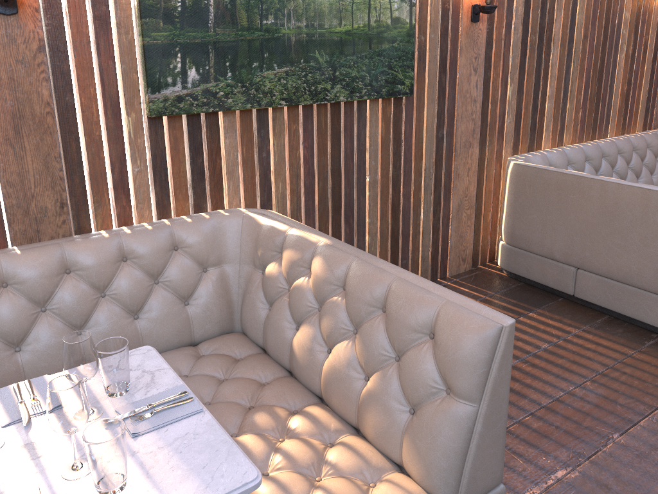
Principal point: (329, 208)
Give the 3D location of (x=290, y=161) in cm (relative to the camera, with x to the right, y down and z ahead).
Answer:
(-21, -27, 319)

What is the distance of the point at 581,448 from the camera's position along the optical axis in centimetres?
242

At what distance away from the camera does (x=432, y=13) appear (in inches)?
140

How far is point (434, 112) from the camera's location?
3.75m

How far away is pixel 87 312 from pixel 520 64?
3326 millimetres

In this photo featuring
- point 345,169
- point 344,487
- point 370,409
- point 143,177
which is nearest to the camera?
point 344,487

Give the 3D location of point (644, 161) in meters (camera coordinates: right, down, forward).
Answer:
(2.80, -0.42, 5.05)

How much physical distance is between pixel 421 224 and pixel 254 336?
5.45 feet

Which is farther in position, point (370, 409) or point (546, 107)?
point (546, 107)

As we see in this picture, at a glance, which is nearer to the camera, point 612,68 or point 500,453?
point 500,453

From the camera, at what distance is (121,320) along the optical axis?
2.51 metres

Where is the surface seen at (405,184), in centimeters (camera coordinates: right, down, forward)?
(51, -16, 375)

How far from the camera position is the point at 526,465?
233 cm

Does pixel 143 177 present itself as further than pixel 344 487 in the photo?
Yes

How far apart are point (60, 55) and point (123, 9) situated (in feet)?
1.13

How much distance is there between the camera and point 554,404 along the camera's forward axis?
107 inches

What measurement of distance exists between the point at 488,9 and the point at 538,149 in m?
1.36

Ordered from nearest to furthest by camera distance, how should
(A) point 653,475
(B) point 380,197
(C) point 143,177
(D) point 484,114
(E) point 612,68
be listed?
1. (A) point 653,475
2. (C) point 143,177
3. (B) point 380,197
4. (D) point 484,114
5. (E) point 612,68

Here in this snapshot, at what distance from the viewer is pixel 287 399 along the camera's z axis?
7.47ft

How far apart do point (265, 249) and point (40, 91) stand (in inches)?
46.2

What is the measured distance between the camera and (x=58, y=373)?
180cm

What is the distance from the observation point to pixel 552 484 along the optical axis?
2229 mm

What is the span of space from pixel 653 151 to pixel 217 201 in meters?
4.13
